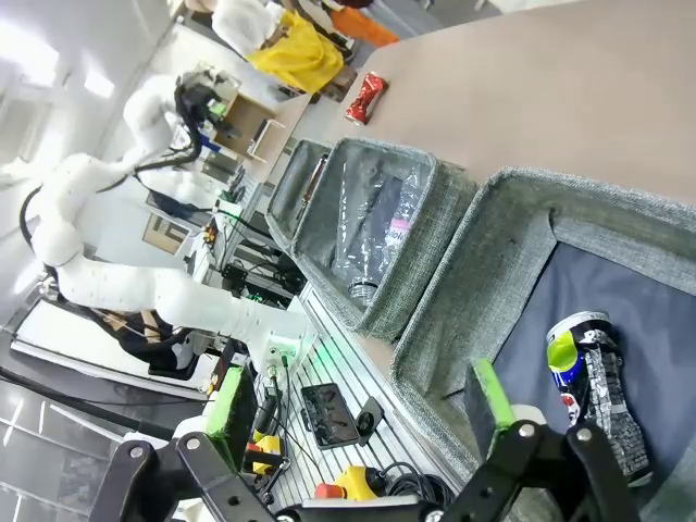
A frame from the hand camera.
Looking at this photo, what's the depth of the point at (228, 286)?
2479 mm
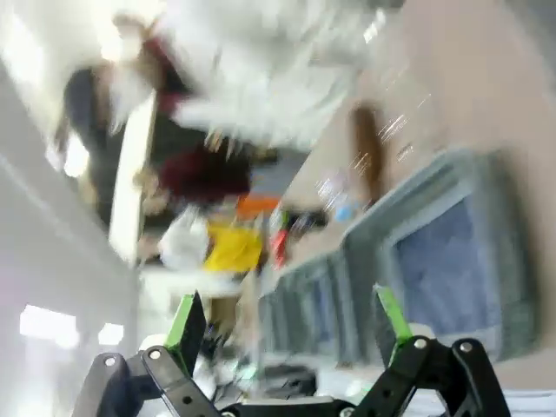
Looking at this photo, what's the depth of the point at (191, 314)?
122 mm
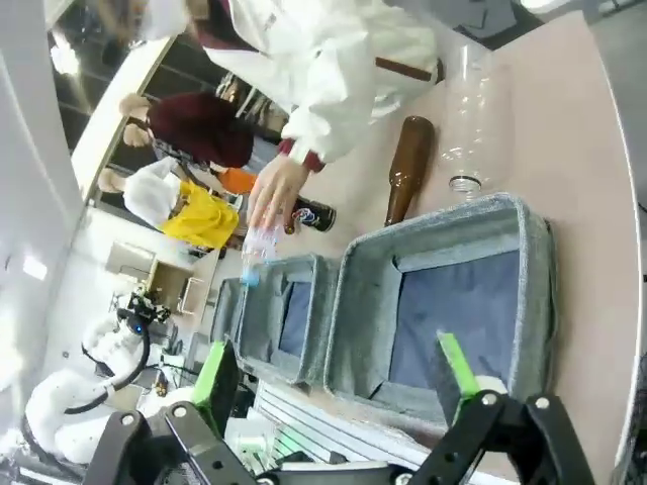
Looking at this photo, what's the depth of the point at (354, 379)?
490 mm
